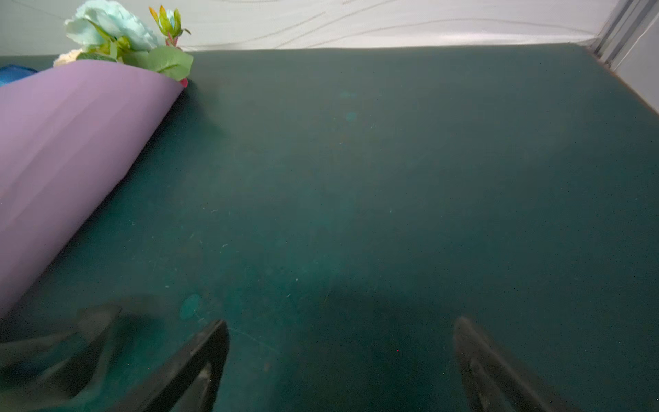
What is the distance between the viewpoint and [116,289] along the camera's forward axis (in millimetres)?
165

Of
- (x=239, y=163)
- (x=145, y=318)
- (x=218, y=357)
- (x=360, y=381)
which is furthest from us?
(x=239, y=163)

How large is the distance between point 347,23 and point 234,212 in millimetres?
341

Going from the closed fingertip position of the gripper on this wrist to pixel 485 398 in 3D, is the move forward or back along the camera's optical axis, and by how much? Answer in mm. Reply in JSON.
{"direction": "back", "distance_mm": 18}

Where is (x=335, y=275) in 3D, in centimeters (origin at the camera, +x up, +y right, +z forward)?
(-4.9, -0.1, 15.9)

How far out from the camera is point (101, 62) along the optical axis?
21.7cm

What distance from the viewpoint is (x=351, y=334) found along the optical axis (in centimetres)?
13.8

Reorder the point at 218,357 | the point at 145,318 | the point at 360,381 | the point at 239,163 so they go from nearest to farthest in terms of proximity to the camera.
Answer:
the point at 218,357 → the point at 360,381 → the point at 145,318 → the point at 239,163

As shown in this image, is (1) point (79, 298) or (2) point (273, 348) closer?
(2) point (273, 348)

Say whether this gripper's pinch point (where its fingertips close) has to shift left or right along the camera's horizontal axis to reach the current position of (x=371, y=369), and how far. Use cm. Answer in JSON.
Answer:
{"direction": "right", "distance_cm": 2.0}

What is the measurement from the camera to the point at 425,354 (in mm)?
129

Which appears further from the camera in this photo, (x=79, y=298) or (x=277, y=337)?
(x=79, y=298)

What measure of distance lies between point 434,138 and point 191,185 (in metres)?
0.242

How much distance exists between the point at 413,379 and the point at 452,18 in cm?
42.9

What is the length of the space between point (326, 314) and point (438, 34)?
0.410 m

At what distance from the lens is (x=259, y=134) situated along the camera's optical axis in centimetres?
25.9

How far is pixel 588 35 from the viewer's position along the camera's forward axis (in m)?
0.328

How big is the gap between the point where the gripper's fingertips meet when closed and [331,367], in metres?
0.050

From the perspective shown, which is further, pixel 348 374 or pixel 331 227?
pixel 331 227

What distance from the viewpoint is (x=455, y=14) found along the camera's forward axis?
33.9 cm

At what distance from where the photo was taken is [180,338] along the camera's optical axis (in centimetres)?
14.3

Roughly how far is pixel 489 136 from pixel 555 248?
0.382 feet

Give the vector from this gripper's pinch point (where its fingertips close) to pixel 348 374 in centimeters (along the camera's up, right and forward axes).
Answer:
(-3.9, 0.7, 3.2)

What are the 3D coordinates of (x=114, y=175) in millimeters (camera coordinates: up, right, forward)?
(22, -207, 214)

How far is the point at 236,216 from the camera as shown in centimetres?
19.5

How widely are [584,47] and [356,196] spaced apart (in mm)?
403

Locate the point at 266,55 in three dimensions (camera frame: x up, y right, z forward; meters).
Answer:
(0.226, -0.118, 0.384)
